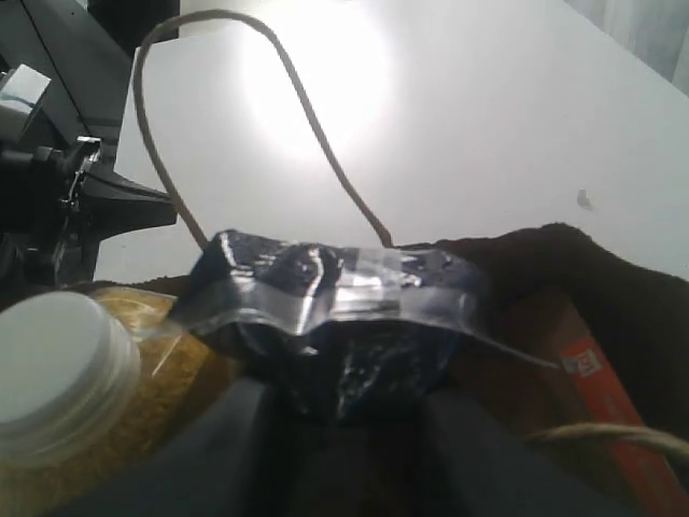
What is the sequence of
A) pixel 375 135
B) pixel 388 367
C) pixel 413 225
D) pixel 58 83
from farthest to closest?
pixel 58 83, pixel 375 135, pixel 413 225, pixel 388 367

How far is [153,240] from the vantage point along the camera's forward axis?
64.7 centimetres

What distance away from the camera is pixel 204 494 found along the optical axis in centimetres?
6.2

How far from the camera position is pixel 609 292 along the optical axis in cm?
20.3

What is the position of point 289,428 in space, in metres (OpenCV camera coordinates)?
(-0.008, 0.029, 0.081)

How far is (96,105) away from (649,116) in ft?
4.96

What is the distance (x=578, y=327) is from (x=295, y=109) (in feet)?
2.19

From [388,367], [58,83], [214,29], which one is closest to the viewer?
[388,367]

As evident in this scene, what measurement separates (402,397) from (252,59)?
0.96 m

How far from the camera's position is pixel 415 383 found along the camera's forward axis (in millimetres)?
87

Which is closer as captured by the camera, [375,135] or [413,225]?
[413,225]

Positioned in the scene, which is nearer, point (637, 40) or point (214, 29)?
point (637, 40)

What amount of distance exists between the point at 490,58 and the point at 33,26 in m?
1.29

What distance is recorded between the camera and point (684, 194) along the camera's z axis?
548 mm

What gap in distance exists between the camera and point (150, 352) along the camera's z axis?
0.14 metres

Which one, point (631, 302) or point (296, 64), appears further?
point (296, 64)

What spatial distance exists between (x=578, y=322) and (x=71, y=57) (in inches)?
66.25

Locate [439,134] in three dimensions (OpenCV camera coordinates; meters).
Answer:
(0.127, -0.135, 0.697)

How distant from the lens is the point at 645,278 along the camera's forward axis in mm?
196

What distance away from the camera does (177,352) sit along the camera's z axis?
0.15m

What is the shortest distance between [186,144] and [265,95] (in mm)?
154

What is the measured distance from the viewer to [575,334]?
20.4cm

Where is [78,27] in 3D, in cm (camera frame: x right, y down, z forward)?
(-74.1, -58.7, 150.0)
